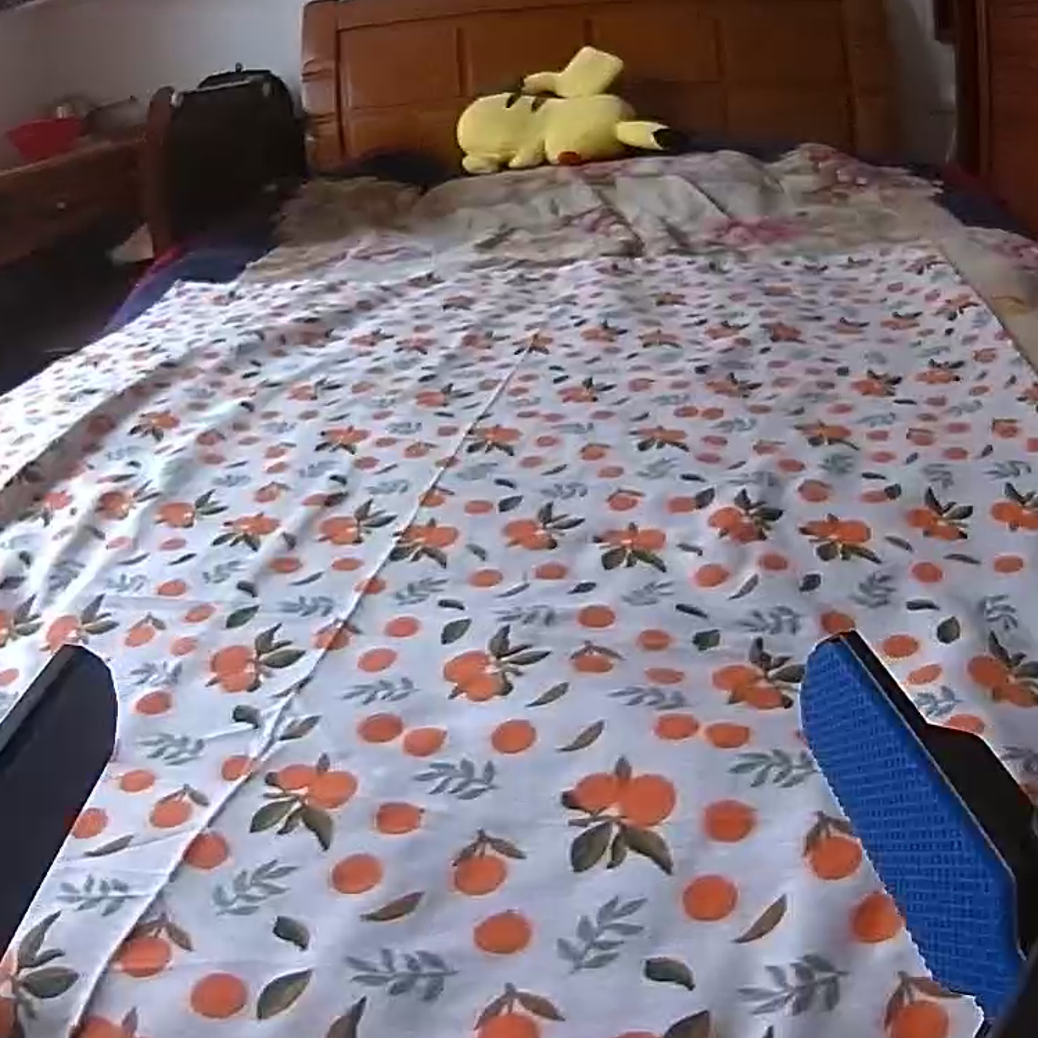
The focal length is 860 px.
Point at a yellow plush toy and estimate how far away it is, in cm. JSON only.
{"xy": [567, 117], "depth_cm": 181.5}
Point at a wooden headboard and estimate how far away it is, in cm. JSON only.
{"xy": [728, 49], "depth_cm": 186.6}
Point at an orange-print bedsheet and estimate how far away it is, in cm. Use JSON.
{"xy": [459, 911], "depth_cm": 28.2}
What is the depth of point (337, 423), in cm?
79.2
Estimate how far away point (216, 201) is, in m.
1.677
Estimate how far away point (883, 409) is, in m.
0.679
